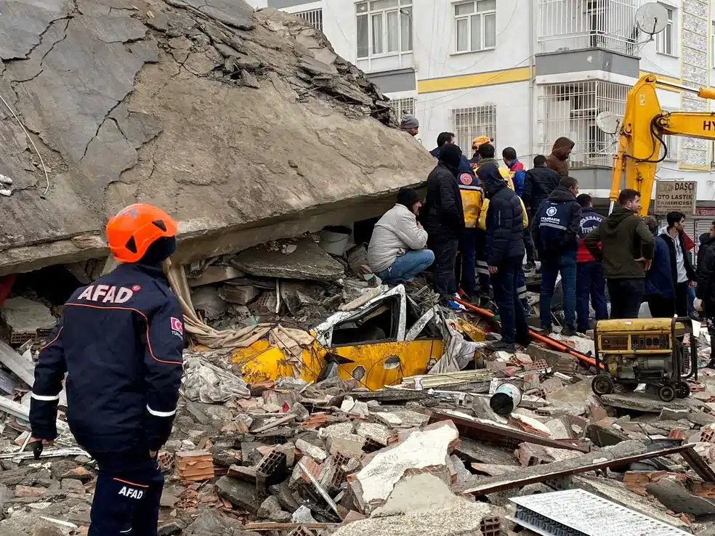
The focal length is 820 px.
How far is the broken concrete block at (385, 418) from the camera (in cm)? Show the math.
Edges: (372, 412), (400, 426)
Actual size ~ 23.4 cm
Size in pixels = sqrt((400 - 372)**2 + (426 - 412)**2) = 31 px
Depth = focal length * actual size / size in pixels = 820 * 23.4 / 31 = 619.0 cm
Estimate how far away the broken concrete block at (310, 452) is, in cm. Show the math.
Edges: (295, 442), (326, 458)
Actual size ~ 22.4 cm
Size in pixels = sqrt((326 - 295)**2 + (458 - 442)**2) = 35 px
Depth = focal length * actual size / size in pixels = 820 * 22.4 / 35 = 524.8 cm
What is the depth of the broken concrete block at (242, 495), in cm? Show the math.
Edges: (216, 481), (261, 504)
Actual size ~ 31.2 cm
Size in pixels = sqrt((261 - 216)**2 + (504 - 481)**2) = 51 px
Depth = focal length * actual size / size in pixels = 820 * 31.2 / 51 = 501.6 cm
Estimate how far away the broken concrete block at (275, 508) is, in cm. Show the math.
Edges: (257, 513), (290, 514)
Actual size ~ 19.8 cm
Size in pixels = sqrt((290 - 257)**2 + (514 - 513)**2) = 33 px
Depth = focal length * actual size / size in pixels = 820 * 19.8 / 33 = 492.0 cm
